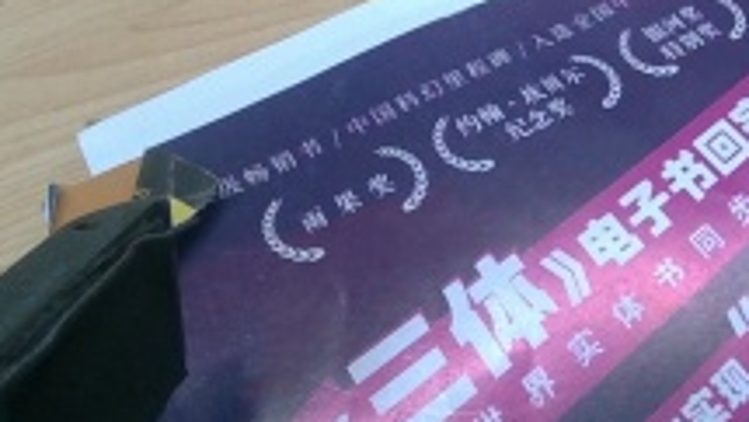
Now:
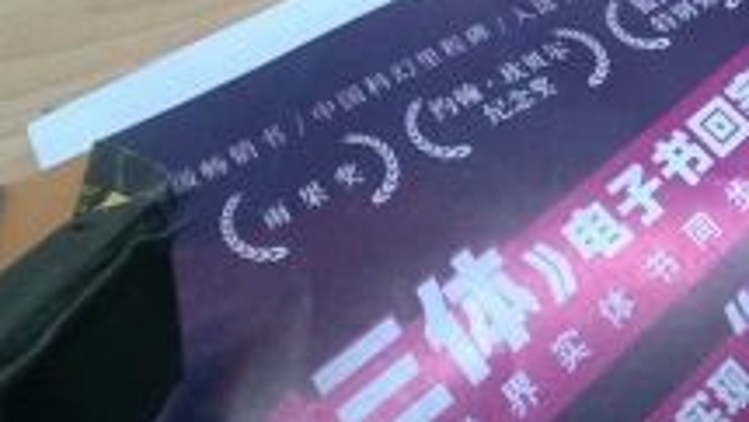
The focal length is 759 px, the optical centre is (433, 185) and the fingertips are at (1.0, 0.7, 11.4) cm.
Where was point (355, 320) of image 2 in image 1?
[387, 317]
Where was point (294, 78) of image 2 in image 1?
[329, 95]
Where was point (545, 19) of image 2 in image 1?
[562, 45]
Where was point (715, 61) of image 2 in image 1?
[720, 87]
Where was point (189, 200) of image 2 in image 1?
[234, 204]
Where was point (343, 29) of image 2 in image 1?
[374, 51]
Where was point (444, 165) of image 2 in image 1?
[469, 177]
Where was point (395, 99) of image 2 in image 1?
[424, 116]
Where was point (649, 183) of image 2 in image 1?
[658, 197]
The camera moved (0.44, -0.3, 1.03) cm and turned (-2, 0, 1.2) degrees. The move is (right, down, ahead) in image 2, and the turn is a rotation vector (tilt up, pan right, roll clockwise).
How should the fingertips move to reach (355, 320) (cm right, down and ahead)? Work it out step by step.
In image 1: (387, 317)
Lens distortion: small
Without the rotation = (387, 317) rotated by (2, 0, -1.2) degrees = (390, 291)
Disparity in x = 390 - 355 = 35 px
Pixels from centre = 390 - 433 = -43 px
Depth = (focal length × move right - pixels from centre × move ahead) / disparity = (759 × 0.44 - (-43) × 1.03) / 35 = (333.96 - (-44.29)) / 35 = 378.25 / 35 = 10.8 cm
Right of the camera = (x - centre x) × depth / focal length = (355 - 433) × 10.8 / 759 = -1.1 cm
Down from the camera = (y - centre y) × depth / focal length = (320 - 185) × 10.8 / 759 = 1.9 cm
Offset = (right, down, depth) - fingertips = (-1.1, 1.9, 10.8) - (1.0, 0.7, 11.4) = (-2.1, 1.2, -0.6) cm
Is that point where the fingertips would close? maybe
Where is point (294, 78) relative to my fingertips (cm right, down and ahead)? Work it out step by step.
In image 1: (329, 95)
Lens distortion: small
Without the rotation = (329, 95) rotated by (2, 0, -1.2) degrees = (326, 70)
Disparity in x = 326 - 294 = 32 px
Pixels from centre = 326 - 433 = -107 px
Depth = (focal length × move right - pixels from centre × move ahead) / disparity = (759 × 0.44 - (-107) × 1.03) / 32 = (333.96 - (-110.21)) / 32 = 444.17 / 32 = 13.9 cm
Right of the camera = (x - centre x) × depth / focal length = (294 - 433) × 13.9 / 759 = -2.5 cm
Down from the camera = (y - centre y) × depth / focal length = (78 - 185) × 13.9 / 759 = -2.0 cm
Offset = (right, down, depth) - fingertips = (-2.5, -2.0, 13.9) - (1.0, 0.7, 11.4) = (-3.5, -2.7, 2.5) cm
Is that point where the fingertips would close? no
